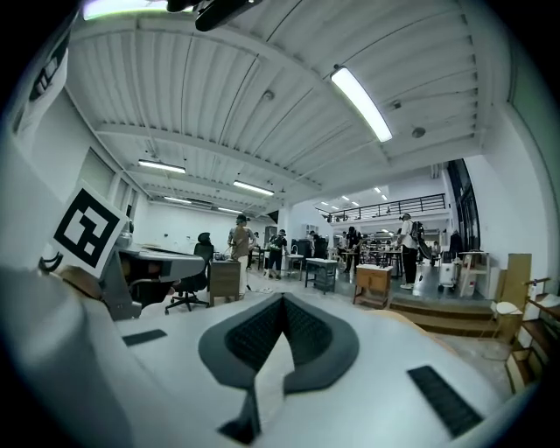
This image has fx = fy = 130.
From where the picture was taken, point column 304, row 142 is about 205 centimetres away.
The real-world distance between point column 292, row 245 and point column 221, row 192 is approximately 326 centimetres.
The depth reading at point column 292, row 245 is 464 centimetres.
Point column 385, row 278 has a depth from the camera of 178 centimetres.
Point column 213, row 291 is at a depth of 172 centimetres.
